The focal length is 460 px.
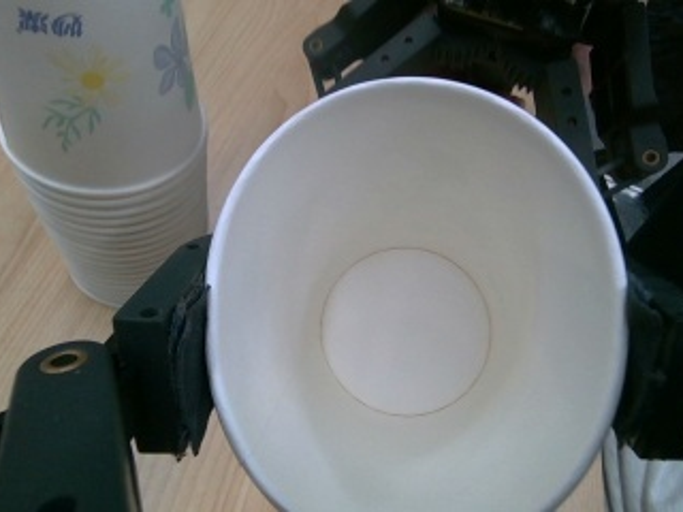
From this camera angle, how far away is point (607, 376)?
3.05 inches

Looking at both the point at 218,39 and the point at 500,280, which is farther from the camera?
the point at 218,39

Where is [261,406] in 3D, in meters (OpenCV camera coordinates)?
(-0.015, 0.028, 0.086)

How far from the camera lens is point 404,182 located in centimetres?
10.8

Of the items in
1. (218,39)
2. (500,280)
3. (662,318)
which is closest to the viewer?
(662,318)

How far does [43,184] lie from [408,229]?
0.127 meters

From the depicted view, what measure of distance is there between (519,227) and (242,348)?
62 mm

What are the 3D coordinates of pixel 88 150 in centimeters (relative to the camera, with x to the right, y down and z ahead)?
(-8.1, -3.4, 14.8)

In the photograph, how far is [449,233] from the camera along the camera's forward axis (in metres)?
0.123

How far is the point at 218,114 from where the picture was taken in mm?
321

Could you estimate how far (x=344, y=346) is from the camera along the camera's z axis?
138 mm

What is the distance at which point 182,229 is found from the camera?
0.204 metres

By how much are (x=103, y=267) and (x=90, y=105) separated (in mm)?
88

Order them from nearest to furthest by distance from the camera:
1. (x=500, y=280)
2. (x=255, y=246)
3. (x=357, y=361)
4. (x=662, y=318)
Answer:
1. (x=662, y=318)
2. (x=255, y=246)
3. (x=500, y=280)
4. (x=357, y=361)

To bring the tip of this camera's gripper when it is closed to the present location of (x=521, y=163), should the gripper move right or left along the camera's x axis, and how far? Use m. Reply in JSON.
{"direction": "right", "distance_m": 0.024}

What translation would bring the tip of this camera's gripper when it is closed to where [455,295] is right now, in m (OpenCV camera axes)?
(0.023, 0.004, 0.020)

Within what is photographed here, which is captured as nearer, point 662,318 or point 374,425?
point 662,318

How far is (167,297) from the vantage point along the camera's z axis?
7.4cm

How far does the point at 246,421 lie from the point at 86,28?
0.110m

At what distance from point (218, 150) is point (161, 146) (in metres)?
0.148

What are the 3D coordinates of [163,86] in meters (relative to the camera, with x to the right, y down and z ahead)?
(-0.057, -0.054, 0.148)

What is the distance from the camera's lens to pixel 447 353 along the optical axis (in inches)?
5.16

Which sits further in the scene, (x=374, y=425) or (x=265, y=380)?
(x=374, y=425)

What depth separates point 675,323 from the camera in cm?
6.8

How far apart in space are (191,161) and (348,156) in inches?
4.05

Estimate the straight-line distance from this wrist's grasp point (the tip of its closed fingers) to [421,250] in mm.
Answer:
29

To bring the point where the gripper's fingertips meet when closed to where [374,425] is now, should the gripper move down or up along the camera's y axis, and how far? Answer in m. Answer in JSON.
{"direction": "down", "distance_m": 0.035}
